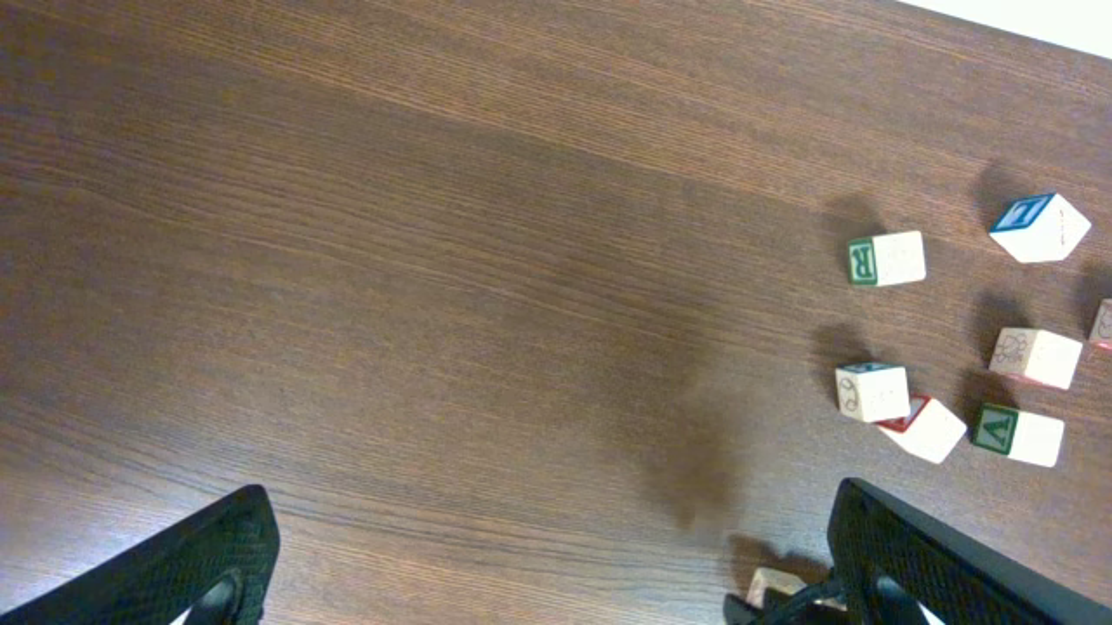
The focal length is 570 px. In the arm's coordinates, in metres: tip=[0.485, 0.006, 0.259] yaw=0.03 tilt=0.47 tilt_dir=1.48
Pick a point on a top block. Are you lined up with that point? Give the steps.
Top block: at (1039, 228)
Spot straight below the gripper: (529, 368)
Offset right in the image ≈ 0.314 m
Offset up in the image ≈ 0.092 m
Image right, in the arm's axes = (cos(yaw), sin(yaw)) = (cos(0.03), sin(0.03)) = (1.000, 0.030)
Image up, in the arm's axes = (-sin(yaw), cos(yaw)) = (-0.030, 1.000)
Move = offset right · image right + offset up · image up = 0.314 · (1.000, 0.030) + 0.092 · (-0.030, 1.000) = (0.311, 0.101) m
New position = tip + move = (0.485, 0.006) + (0.311, 0.101) = (0.796, 0.107) m
Length of the move = √(0.311² + 0.101²) = 0.327 m
Lined up (within 0.02 m)? 0.327 ≥ 0.02, so no
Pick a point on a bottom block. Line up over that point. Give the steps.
Bottom block: at (1020, 434)
Spot straight below the gripper: (529, 368)
Offset right in the image ≈ 0.307 m
Offset up in the image ≈ -0.037 m
Image right, in the arm's axes = (cos(yaw), sin(yaw)) = (cos(0.03), sin(0.03)) = (1.000, 0.030)
Image up, in the arm's axes = (-sin(yaw), cos(yaw)) = (-0.030, 1.000)
Move = offset right · image right + offset up · image up = 0.307 · (1.000, 0.030) + (-0.037) · (-0.030, 1.000) = (0.308, -0.028) m
New position = tip + move = (0.485, 0.006) + (0.308, -0.028) = (0.793, -0.022) m
Length of the move = √(0.308² + (-0.028)²) = 0.309 m
Lined up to begin with (within 0.02 m)? 0.309 ≥ 0.02, so no
